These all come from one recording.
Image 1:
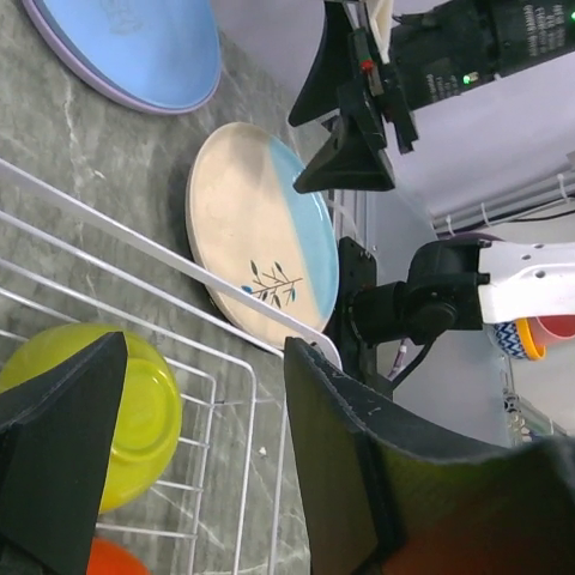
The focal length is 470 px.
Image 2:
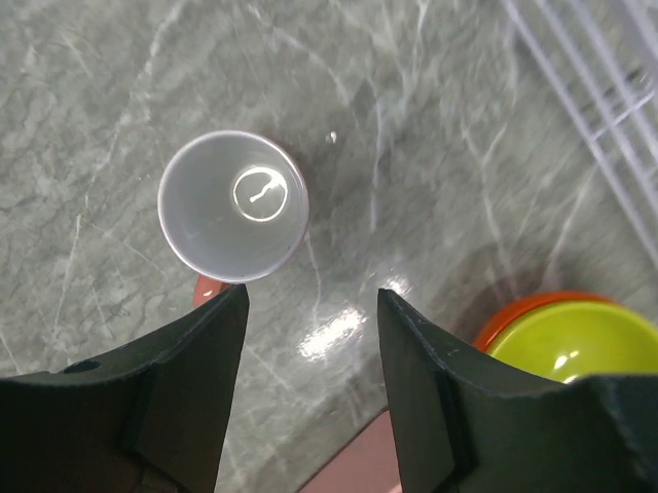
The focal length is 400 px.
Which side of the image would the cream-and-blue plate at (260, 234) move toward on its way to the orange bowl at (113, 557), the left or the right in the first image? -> Left.
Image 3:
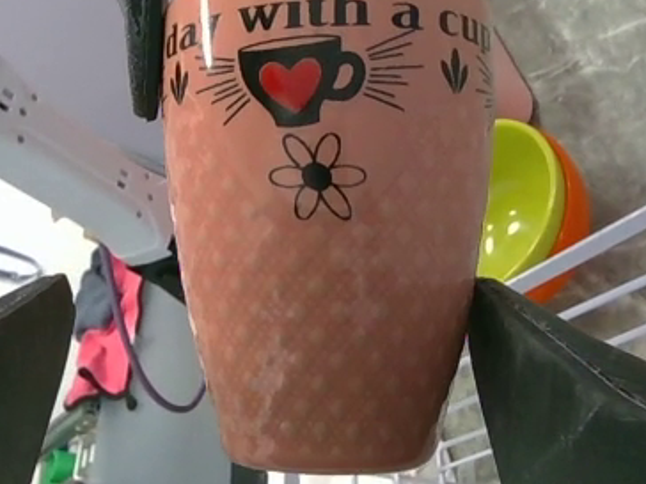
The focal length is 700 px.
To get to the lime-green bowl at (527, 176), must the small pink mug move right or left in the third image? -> Right.
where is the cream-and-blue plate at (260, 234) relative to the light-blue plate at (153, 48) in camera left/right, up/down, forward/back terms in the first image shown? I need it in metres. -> Right 0.095 metres, down 0.166 metres and forward 0.003 metres.
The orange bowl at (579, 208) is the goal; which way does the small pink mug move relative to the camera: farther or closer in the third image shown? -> Farther.
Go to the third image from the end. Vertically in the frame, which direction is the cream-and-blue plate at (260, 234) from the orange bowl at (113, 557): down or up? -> Up.
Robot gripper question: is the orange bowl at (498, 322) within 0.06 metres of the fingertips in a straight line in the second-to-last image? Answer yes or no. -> No.
